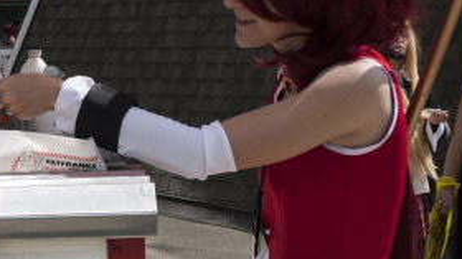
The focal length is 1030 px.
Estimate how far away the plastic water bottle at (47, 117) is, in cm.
277.5
